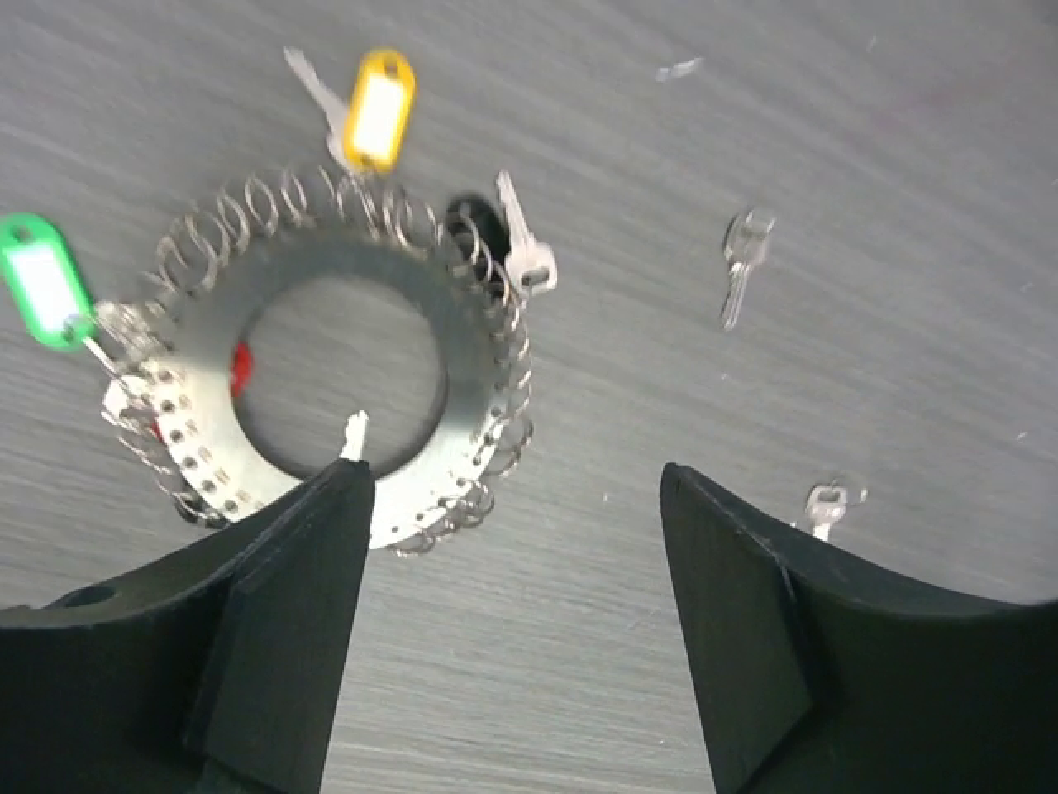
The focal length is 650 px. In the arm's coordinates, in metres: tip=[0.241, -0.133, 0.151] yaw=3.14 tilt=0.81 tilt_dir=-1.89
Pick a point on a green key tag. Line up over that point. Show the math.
Green key tag: pixel (38, 265)
Going straight down, the gripper lands at: (419, 408)
Gap right in the image ≈ -0.135 m
Gap up in the image ≈ 0.058 m
Image right, in the arm's axes = (cos(yaw), sin(yaw)) = (cos(3.14), sin(3.14)) = (-1.000, 0.002)
Image up, in the arm's axes = (-sin(yaw), cos(yaw)) = (-0.002, -1.000)
Move = gap right * image right + gap up * image up = -0.135 * (-1.000, 0.002) + 0.058 * (-0.002, -1.000) = (0.135, -0.058) m
Goal = tip + move = (0.241, -0.133) + (0.135, -0.058) = (0.376, -0.191) m
Distance to move = sqrt(0.135^2 + (-0.058)^2) = 0.147 m
Lined up to begin with (within 0.02 m)? 0.147 >= 0.02, so no
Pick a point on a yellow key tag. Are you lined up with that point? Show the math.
Yellow key tag: pixel (384, 95)
Going straight down, the gripper lands at: (419, 408)
Gap right in the image ≈ -0.012 m
Gap up in the image ≈ 0.126 m
Image right, in the arm's axes = (cos(yaw), sin(yaw)) = (cos(3.14), sin(3.14)) = (-1.000, 0.002)
Image up, in the arm's axes = (-sin(yaw), cos(yaw)) = (-0.002, -1.000)
Move = gap right * image right + gap up * image up = -0.012 * (-1.000, 0.002) + 0.126 * (-0.002, -1.000) = (0.012, -0.126) m
Goal = tip + move = (0.241, -0.133) + (0.012, -0.126) = (0.253, -0.259) m
Distance to move = sqrt(0.012^2 + (-0.126)^2) = 0.127 m
Lined up (within 0.02 m)? 0.127 >= 0.02, so no
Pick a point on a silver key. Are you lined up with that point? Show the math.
Silver key: pixel (751, 227)
Going straight down, the gripper lands at: (419, 408)
Gap right in the image ≈ 0.163 m
Gap up in the image ≈ 0.083 m
Image right, in the arm's axes = (cos(yaw), sin(yaw)) = (cos(3.14), sin(3.14)) = (-1.000, 0.002)
Image up, in the arm's axes = (-sin(yaw), cos(yaw)) = (-0.002, -1.000)
Move = gap right * image right + gap up * image up = 0.163 * (-1.000, 0.002) + 0.083 * (-0.002, -1.000) = (-0.163, -0.083) m
Goal = tip + move = (0.241, -0.133) + (-0.163, -0.083) = (0.078, -0.216) m
Distance to move = sqrt((-0.163)^2 + (-0.083)^2) = 0.183 m
Lined up (within 0.02 m)? 0.183 >= 0.02, so no
